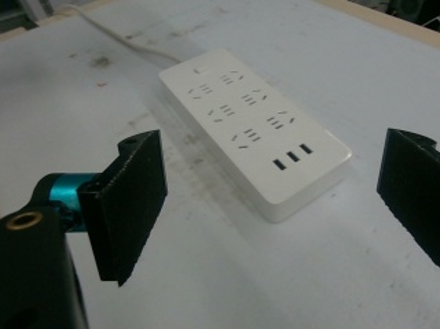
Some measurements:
Input: I'd like to know the width of the power strip at (253, 126). Reply in plain English.
Output: Probably around 3.5 in.
Input: Compute the depth of the power strip at (253, 126) in camera coordinates. Reply in plain English.
Output: It's roughly 10.6 in from the lens.
